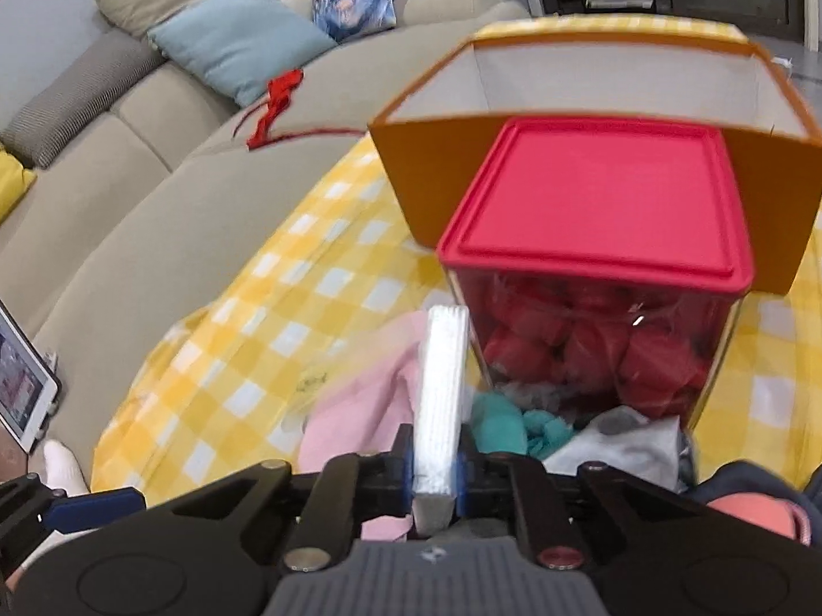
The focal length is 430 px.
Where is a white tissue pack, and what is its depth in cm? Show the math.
Location: (441, 382)
Endpoints: (414, 419), (461, 422)
Size in the image = √((461 − 414)² + (422 − 419)²) = 47 px
True size ≈ 1.3 cm
Depth = focal length × true size ÷ size in the image = 430 × 1.3 ÷ 47 = 11.9 cm
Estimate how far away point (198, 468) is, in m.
0.273
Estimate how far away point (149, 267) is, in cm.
52.0
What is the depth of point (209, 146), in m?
0.833
